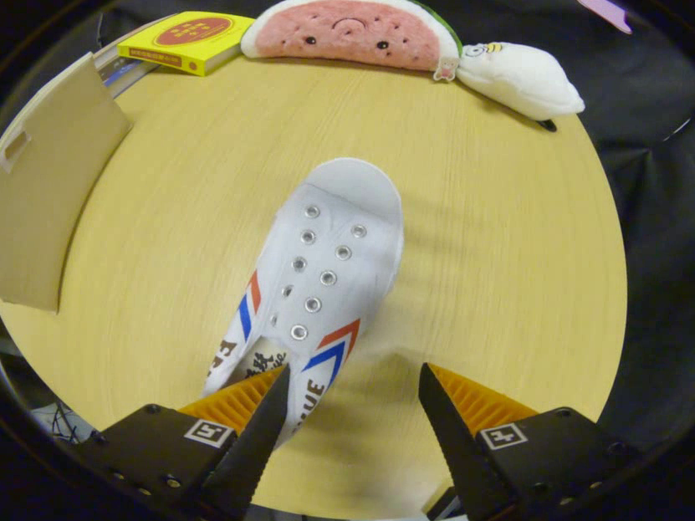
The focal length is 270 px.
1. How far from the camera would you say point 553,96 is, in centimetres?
approximately 19.2 cm
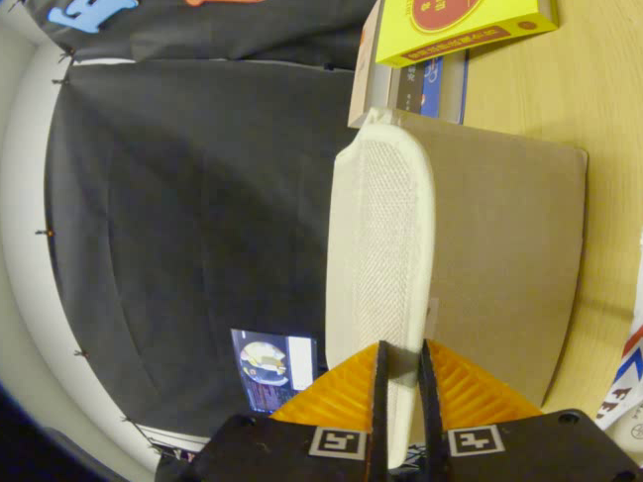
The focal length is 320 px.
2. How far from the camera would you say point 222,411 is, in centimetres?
approximately 133.6 cm
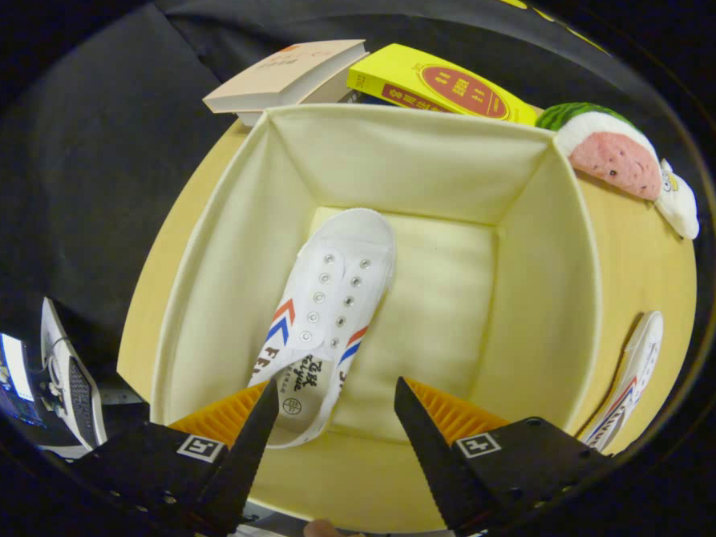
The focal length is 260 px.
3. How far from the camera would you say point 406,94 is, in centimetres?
approximately 23.4 cm
